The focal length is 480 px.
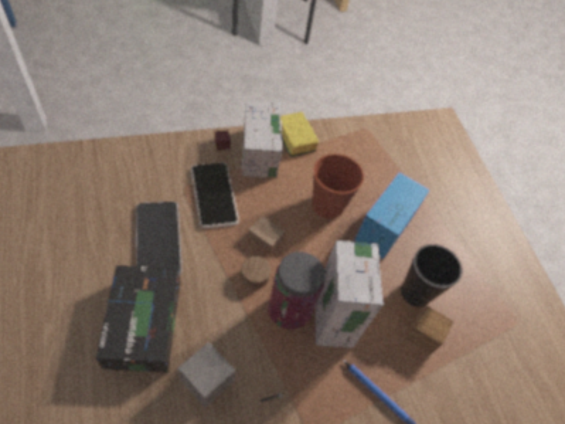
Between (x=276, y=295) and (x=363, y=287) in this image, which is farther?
(x=276, y=295)

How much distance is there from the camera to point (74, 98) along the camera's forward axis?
2232mm

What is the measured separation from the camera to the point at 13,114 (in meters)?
2.136

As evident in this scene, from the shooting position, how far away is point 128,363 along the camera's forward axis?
67.6 centimetres

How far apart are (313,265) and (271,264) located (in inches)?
6.34

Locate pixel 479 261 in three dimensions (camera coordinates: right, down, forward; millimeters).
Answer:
(365, 93, 897)

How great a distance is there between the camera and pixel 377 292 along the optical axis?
0.642 metres

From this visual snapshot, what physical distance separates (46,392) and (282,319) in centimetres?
35.8

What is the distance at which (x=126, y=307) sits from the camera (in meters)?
0.709

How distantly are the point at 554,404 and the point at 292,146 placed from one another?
0.638 meters

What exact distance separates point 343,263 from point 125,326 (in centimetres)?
32.8

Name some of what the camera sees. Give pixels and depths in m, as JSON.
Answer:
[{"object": "pen", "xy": [380, 394], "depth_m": 0.715}, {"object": "cylinder", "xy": [255, 272], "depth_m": 0.795}, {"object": "box", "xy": [262, 139], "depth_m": 0.902}, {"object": "cube", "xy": [429, 329], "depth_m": 0.749}]

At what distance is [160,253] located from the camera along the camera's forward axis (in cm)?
81.8

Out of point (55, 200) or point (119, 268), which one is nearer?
point (119, 268)

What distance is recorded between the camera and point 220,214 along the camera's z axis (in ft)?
2.877

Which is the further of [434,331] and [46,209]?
[46,209]

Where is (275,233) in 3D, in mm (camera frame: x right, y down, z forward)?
(-13, 38, 847)

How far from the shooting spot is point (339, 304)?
0.635 metres
